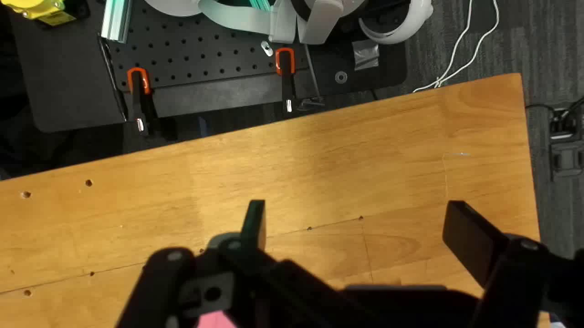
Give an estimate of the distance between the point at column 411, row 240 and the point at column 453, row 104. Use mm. roughly 182 millimeters
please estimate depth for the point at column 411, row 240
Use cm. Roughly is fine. roughly 44 centimeters
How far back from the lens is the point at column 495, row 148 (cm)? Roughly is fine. roughly 42 centimeters
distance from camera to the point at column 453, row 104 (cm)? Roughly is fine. roughly 42 centimeters
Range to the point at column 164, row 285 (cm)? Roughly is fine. roughly 9 centimeters
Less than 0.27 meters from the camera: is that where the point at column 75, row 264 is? no
